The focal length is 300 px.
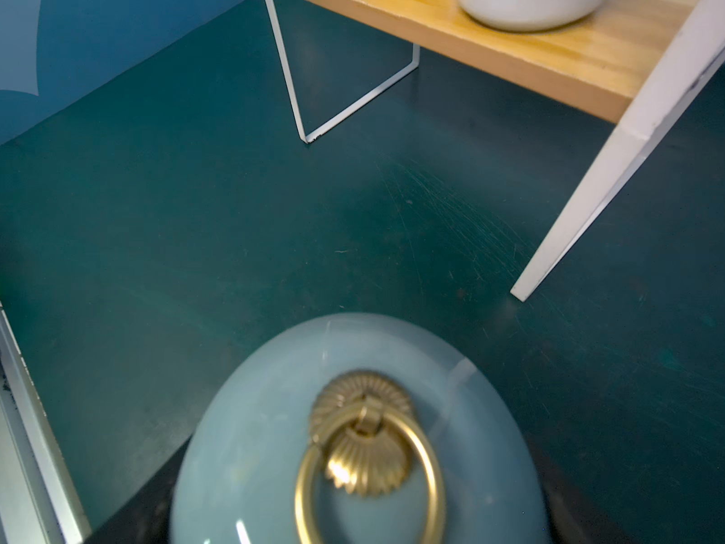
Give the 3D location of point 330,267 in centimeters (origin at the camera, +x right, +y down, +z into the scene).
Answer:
(-3.2, -0.5, 29.1)

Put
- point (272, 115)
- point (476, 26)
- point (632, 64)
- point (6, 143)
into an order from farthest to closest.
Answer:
point (6, 143), point (272, 115), point (476, 26), point (632, 64)

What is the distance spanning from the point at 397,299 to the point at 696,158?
1.074 ft

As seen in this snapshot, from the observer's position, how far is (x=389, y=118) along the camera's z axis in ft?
1.280

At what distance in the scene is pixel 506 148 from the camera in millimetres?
346

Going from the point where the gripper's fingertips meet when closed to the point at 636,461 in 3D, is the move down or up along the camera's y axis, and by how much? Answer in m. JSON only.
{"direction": "down", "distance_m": 0.064}

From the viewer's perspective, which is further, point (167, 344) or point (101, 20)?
point (101, 20)

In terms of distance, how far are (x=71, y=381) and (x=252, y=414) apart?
0.999ft

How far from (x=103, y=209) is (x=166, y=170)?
85 millimetres

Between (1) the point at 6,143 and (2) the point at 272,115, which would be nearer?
(2) the point at 272,115

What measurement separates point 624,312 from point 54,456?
0.456 metres

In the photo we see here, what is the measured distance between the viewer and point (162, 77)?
1.634 ft

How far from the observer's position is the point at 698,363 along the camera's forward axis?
230mm

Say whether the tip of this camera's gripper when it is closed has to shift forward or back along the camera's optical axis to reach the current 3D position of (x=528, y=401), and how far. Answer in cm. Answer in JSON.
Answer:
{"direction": "forward", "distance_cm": 12.9}

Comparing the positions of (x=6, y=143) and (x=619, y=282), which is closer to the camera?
(x=619, y=282)

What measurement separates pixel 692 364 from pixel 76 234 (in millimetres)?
587

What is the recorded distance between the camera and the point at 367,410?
62 mm

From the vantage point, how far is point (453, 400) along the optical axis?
0.070m

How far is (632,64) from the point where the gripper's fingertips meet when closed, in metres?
0.185

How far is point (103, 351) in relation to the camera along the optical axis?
26.6cm

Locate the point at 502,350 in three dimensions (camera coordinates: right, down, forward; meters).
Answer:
(0.107, 0.056, 0.244)

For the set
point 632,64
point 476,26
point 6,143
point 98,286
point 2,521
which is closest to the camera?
point 632,64

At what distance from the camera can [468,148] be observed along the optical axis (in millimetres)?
351

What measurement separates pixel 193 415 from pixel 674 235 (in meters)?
0.425

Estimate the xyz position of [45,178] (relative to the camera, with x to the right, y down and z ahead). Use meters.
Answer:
(-0.443, -0.121, 0.394)

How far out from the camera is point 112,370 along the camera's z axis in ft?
0.845

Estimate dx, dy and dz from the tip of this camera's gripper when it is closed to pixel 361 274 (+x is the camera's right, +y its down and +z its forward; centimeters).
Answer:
(0.4, -4.6, 18.8)
